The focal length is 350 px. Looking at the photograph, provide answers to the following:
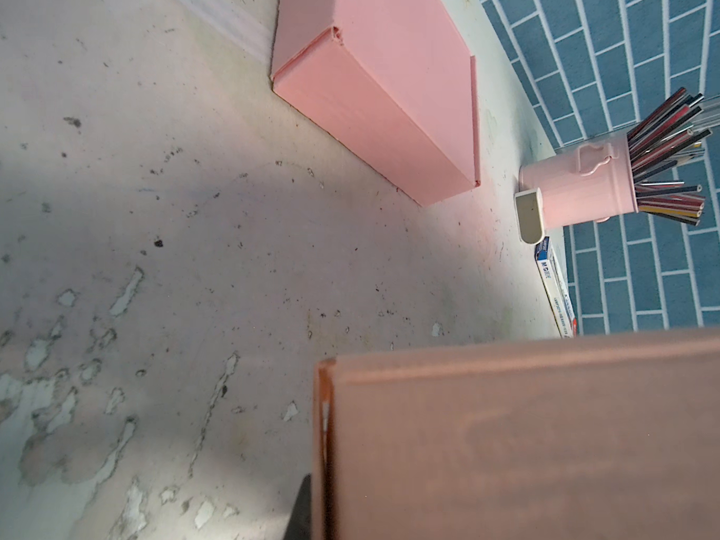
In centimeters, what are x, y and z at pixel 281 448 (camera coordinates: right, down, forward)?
(-3.5, 7.2, 14.8)

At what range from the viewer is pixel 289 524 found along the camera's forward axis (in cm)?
7.2

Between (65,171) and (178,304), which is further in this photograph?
(178,304)

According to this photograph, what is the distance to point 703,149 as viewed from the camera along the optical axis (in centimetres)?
69.2

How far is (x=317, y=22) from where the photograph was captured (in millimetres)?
152

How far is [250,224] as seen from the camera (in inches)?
5.96

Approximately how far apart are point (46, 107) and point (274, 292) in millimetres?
97

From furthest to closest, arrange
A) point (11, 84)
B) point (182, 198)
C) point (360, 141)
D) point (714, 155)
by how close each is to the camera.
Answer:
point (714, 155) → point (360, 141) → point (182, 198) → point (11, 84)

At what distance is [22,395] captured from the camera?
0.281 ft

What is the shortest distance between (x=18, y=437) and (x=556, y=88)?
0.796 meters

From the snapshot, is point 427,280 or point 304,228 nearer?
point 304,228

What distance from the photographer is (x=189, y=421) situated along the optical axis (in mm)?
119

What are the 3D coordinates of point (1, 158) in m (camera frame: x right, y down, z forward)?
(-0.099, -0.029, 0.090)

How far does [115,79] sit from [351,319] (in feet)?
0.465

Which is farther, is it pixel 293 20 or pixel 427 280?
pixel 427 280

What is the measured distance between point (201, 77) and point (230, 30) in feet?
0.100

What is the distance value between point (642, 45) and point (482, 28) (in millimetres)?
294

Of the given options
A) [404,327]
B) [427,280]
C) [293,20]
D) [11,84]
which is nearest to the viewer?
[11,84]

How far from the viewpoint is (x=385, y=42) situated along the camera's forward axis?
178mm

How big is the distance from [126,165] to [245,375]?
0.277ft

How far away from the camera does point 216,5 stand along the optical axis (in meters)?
0.153

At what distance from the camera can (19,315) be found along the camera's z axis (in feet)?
0.288

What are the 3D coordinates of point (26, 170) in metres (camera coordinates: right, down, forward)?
(-0.095, -0.026, 0.093)
